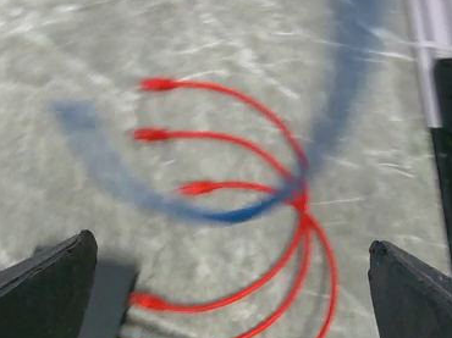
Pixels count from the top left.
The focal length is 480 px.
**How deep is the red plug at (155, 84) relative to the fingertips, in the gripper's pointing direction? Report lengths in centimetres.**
35.0 centimetres.

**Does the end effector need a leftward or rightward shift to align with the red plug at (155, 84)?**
Left.

